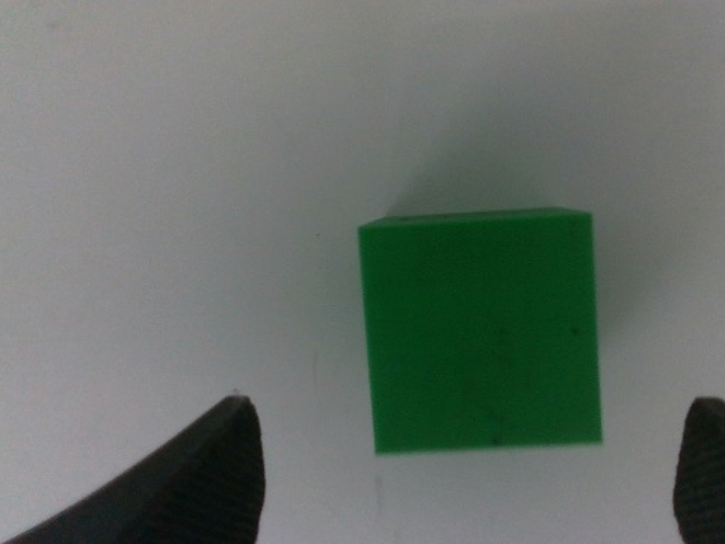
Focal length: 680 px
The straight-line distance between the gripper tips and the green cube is 3.4 centimetres.
